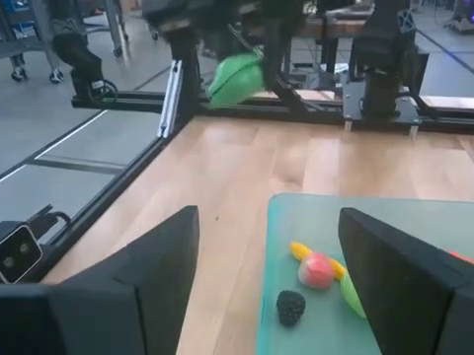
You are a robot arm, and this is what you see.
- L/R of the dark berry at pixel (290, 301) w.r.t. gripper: Right.
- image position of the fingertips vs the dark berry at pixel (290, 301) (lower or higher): Higher.
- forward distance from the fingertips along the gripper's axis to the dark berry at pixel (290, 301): 11 cm.
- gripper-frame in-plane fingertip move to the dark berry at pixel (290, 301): 3 cm to the right; 13 cm down.
